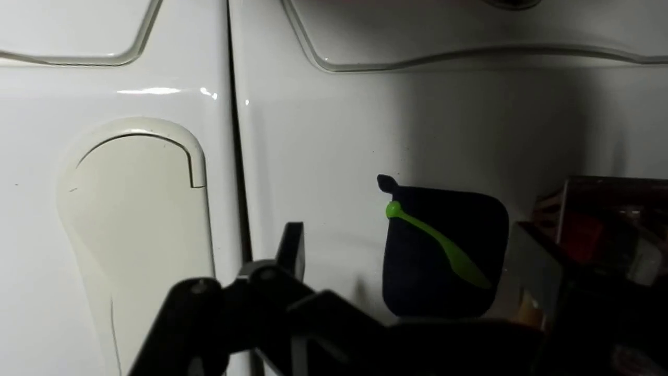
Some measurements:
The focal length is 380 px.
Is the green spoon at (465, 267) set back farther from the camera than the point at (96, 255)? True or false? True.
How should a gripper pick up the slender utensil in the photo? It should grasp the narrow handle gently and lift the utensil straight up.
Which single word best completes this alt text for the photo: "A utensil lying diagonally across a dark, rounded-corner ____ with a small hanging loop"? Pad
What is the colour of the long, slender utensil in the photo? Bright green
Depth to the point at (323, 209), please. 41.7 cm.
The point at (108, 359) — depth? 40.5 cm.
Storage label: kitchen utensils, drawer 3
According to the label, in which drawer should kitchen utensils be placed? Drawer 3
From the camera's viewpoint, is the point at (197, 197) closer in than the point at (512, 196)? True or false? True.
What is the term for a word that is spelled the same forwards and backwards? A palindrome
